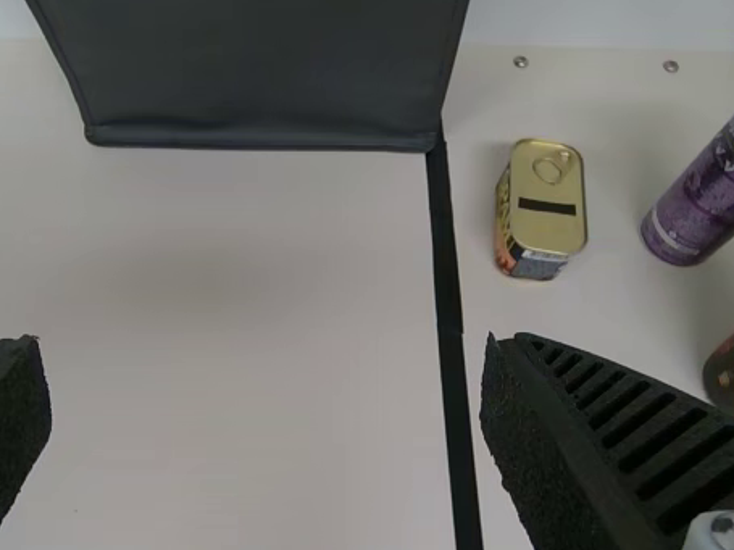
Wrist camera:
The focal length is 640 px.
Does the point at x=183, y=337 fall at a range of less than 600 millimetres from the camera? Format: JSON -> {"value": true}
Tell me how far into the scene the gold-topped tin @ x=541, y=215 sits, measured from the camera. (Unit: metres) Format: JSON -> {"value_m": 0.476}
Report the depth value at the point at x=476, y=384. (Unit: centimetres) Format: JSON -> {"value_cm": 46.0}
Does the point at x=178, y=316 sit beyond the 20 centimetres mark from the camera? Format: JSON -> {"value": true}
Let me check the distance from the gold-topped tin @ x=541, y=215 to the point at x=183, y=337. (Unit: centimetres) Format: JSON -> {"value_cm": 27.6}
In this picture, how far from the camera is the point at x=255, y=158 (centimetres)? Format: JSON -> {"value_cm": 53.3}
